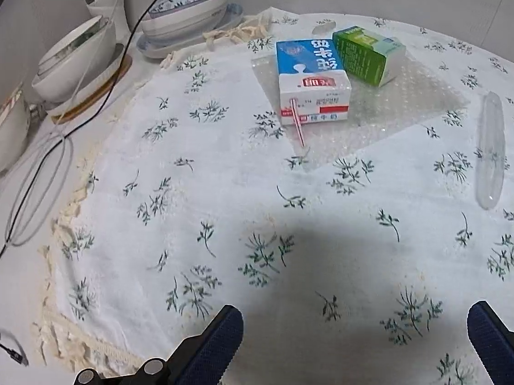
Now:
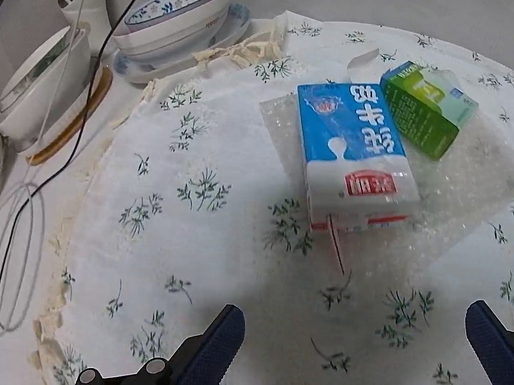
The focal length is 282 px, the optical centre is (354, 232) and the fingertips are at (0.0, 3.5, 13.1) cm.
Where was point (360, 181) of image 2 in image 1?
[312, 81]
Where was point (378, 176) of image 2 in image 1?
[324, 79]
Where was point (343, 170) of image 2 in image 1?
[301, 76]
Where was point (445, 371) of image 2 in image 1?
[387, 216]
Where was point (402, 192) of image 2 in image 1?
[340, 85]
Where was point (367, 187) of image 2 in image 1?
[316, 83]
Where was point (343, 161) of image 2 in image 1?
[302, 73]
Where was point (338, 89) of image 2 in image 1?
[303, 42]
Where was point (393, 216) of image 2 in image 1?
[337, 106]
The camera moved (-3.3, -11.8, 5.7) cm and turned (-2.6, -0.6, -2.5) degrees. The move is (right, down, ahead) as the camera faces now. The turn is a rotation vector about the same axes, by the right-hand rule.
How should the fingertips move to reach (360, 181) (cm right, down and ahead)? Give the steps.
Same point in image 1: (312, 81)
Lens distortion: too large to triangulate
Estimated depth ≈ 16.2 cm
Right of the camera = (x − centre x) × depth / focal length = (360 − 354) × 16.2 / 282 = 0.3 cm
Down from the camera = (y − centre y) × depth / focal length = (181 − 232) × 16.2 / 282 = -2.9 cm
From the fingertips = (right, down, depth) − fingertips = (0.3, -2.9, 16.2) − (0.0, 3.5, 13.1) = (0.3, -6.4, 3.1) cm
Is that point where the fingertips would close? no
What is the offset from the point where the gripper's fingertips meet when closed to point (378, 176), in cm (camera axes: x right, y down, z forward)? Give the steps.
Same point in image 1: (324, 79)
Lens distortion: too large to triangulate
Estimated depth ≈ 16.5 cm
Right of the camera = (x − centre x) × depth / focal length = (378 − 354) × 16.5 / 282 = 1.4 cm
Down from the camera = (y − centre y) × depth / focal length = (176 − 232) × 16.5 / 282 = -3.3 cm
From the fingertips = (right, down, depth) − fingertips = (1.4, -3.3, 16.5) − (0.0, 3.5, 13.1) = (1.4, -6.8, 3.4) cm
Is that point where the fingertips would close? no
